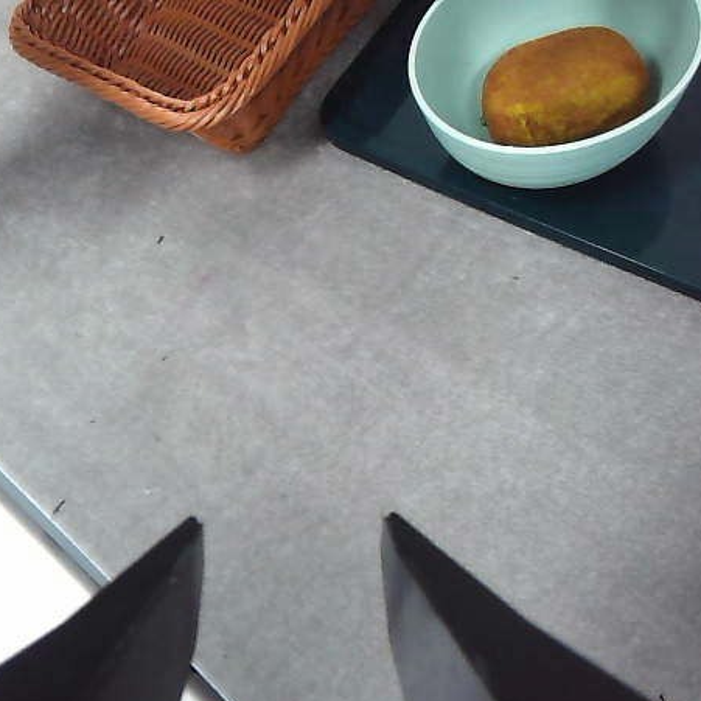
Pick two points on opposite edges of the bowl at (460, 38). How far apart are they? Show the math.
Physical size ≈ 10.5 cm
Edges: (414, 94), (681, 94)
Size in the image = 681 - 414 = 267 px
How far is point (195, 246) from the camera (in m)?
0.394
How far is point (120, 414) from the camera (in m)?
0.366
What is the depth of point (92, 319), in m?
0.397
